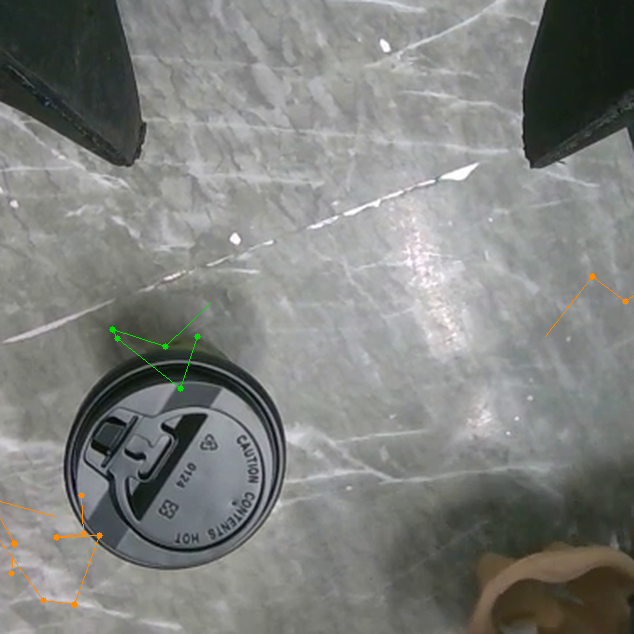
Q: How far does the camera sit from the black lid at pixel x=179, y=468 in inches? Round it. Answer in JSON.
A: {"result_in": 10}
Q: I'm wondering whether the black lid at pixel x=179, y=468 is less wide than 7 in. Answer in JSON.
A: {"result": true}
